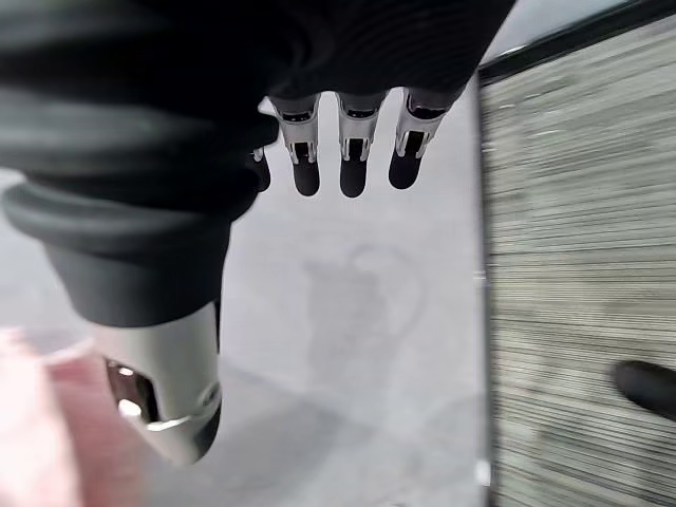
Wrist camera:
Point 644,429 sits 20.1 inches from the camera.
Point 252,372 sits 12.2 inches from the camera.
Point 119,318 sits 2.6 inches from the camera.
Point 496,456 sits 25.8 inches from the camera.
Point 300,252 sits 13.8 inches from the camera.
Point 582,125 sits 24.0 inches from the camera.
